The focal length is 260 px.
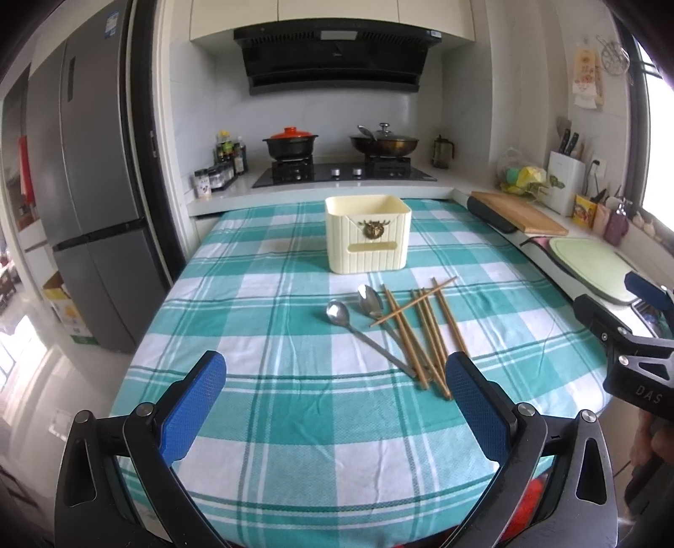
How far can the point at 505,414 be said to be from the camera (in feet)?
0.201

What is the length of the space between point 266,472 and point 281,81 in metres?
1.434

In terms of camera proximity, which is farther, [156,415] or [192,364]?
[192,364]

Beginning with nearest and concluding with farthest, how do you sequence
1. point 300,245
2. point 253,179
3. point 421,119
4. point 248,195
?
point 300,245 → point 248,195 → point 253,179 → point 421,119

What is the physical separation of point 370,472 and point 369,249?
38.4cm

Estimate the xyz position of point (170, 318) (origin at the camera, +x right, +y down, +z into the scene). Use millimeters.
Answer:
(-309, 74, 418)

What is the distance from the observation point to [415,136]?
4.248ft

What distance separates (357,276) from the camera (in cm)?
51.8

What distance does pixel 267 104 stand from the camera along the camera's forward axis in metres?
1.137

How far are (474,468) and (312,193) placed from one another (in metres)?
0.879

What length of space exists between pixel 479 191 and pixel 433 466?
0.980m

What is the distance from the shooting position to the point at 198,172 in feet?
2.741

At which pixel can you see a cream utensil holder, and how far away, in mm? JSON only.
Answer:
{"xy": [367, 233], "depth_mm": 475}

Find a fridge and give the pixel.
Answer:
(84,189)

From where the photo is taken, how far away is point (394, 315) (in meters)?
0.416

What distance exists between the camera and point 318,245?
63.4 centimetres

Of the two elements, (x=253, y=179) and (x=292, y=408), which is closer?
(x=292, y=408)

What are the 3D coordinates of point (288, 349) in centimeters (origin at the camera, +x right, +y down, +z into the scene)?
(-6.7, 10.2, 36.6)

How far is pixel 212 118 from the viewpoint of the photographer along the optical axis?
102.5 centimetres
